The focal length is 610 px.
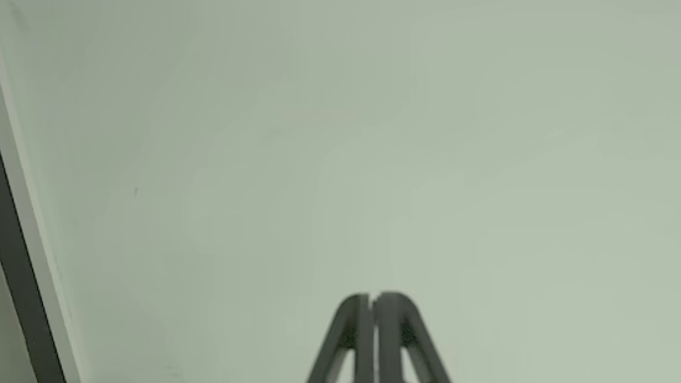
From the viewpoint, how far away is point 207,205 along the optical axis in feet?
2.45

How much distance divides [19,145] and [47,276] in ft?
0.57

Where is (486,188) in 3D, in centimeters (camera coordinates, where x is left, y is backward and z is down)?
(-17.4, -71.7, -0.3)

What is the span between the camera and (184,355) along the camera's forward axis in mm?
832

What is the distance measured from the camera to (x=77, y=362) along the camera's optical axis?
847 mm

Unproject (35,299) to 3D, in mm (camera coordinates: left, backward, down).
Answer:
(408, -803, 145)

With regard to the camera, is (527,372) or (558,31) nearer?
(558,31)

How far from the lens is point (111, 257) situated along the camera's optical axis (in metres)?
0.79

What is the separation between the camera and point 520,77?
0.67 metres

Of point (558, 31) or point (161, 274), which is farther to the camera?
point (161, 274)

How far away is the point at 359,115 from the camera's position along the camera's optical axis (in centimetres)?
69.7

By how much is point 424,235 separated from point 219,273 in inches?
10.59

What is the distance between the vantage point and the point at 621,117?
2.220ft

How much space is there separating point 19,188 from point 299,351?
1.340 feet

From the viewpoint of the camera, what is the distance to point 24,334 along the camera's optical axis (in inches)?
32.77

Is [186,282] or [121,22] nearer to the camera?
[121,22]

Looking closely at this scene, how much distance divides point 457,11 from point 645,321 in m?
0.47

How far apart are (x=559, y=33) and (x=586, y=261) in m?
0.28

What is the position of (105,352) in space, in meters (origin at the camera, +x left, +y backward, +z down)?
(0.332, -0.840, 0.228)

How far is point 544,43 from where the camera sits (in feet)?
2.15

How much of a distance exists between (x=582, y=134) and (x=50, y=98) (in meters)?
0.61
